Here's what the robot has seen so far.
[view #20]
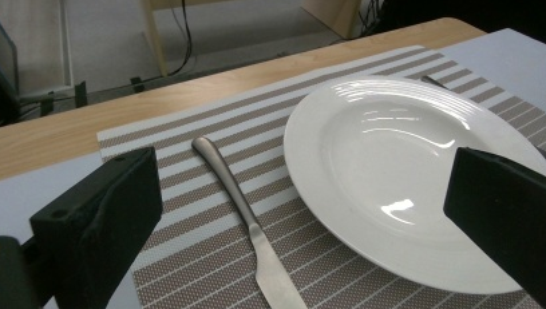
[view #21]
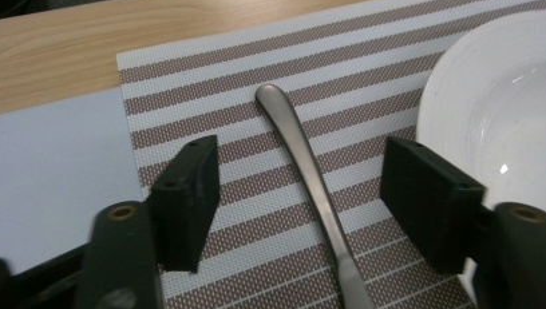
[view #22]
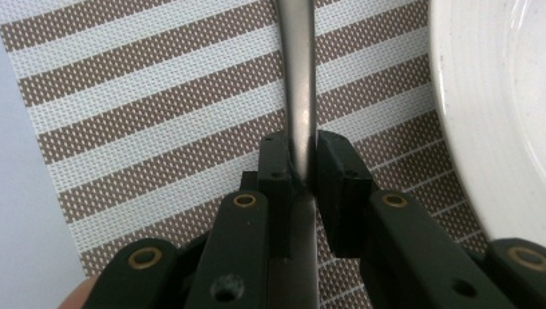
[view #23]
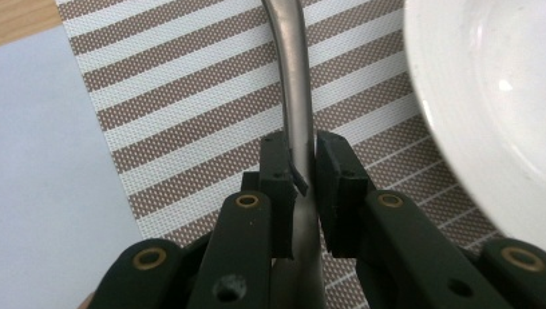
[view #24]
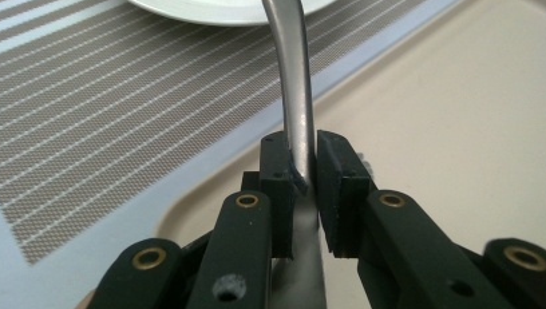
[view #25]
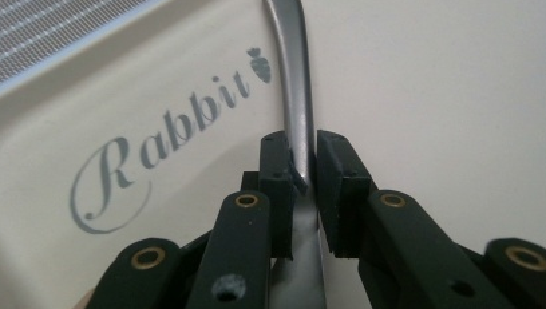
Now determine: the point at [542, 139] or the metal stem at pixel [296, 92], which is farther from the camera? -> The point at [542, 139].
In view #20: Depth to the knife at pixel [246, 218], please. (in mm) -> 219 mm.
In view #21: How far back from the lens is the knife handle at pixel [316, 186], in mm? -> 155 mm.
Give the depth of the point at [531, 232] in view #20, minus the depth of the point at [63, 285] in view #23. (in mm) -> -53 mm.
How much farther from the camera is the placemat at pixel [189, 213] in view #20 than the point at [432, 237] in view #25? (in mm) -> 165 mm.
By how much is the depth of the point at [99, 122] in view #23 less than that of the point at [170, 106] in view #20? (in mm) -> 200 mm.
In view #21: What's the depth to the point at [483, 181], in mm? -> 156 mm.
